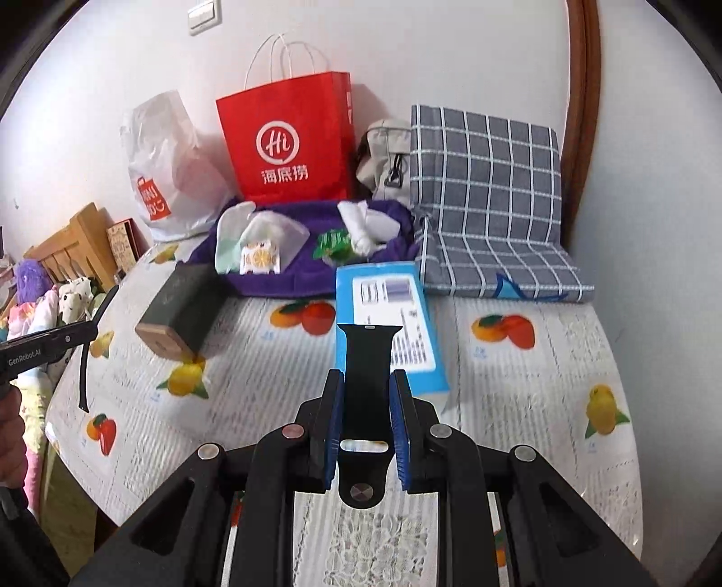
### Along the viewing direction, how far away is the spot at [329, 213] in inches? Round it.
19 in

### Is the spot at [313, 543] at a shallower depth than the spot at [254, 285]? Write 1 for yes and 0 for no.
1

### Is the spot at [404, 295] nearer the camera than the spot at [376, 225] is? Write 1 for yes and 0 for no.
1

